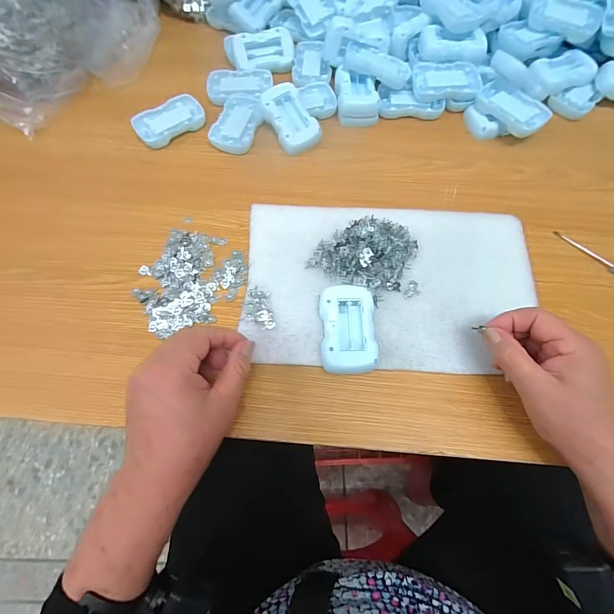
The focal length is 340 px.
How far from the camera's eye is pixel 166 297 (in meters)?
0.355

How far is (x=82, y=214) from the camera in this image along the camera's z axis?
39.7 cm

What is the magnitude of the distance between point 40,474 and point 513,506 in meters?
1.206

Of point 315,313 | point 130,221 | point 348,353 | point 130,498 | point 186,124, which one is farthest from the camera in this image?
point 186,124

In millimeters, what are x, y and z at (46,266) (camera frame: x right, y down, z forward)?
(-281, -44, 367)

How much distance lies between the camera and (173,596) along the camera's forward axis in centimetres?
23.0

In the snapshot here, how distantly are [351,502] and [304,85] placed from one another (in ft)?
3.265

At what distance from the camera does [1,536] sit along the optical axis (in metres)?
0.937

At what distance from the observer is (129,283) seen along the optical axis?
1.203 ft

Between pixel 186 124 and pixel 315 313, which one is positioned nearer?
pixel 315 313

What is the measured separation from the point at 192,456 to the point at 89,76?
54.3 centimetres

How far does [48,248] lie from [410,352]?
16.07 inches

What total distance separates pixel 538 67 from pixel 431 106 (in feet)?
0.500

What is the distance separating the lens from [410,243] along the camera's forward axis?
0.366 m

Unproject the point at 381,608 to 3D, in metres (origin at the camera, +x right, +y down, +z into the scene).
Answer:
(0.066, 0.267, 0.298)

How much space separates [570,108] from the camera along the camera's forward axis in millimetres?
464

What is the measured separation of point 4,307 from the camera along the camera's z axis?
346 millimetres

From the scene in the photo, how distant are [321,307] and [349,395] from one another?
0.089m

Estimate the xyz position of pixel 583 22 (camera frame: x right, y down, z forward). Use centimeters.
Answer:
(36.5, -37.5, 44.6)

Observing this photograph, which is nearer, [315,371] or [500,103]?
[315,371]

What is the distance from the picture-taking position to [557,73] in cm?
45.5

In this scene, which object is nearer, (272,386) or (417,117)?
(272,386)

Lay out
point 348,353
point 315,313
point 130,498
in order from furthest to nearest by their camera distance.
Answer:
point 315,313, point 348,353, point 130,498
